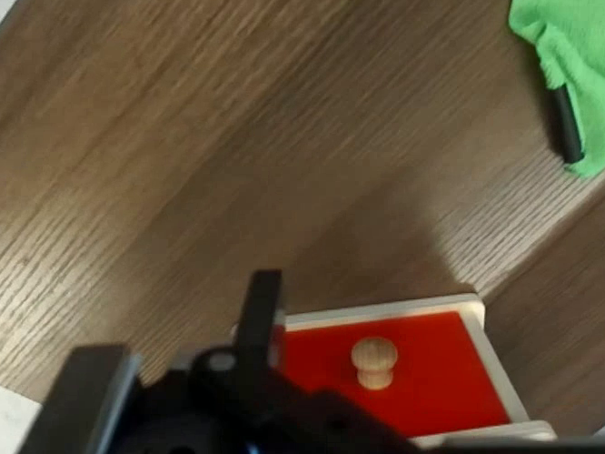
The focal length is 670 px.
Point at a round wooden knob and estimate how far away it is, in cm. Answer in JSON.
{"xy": [373, 352], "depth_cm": 34.3}
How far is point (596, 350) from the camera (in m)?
0.428
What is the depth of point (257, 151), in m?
0.335
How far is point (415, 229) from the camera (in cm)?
36.9
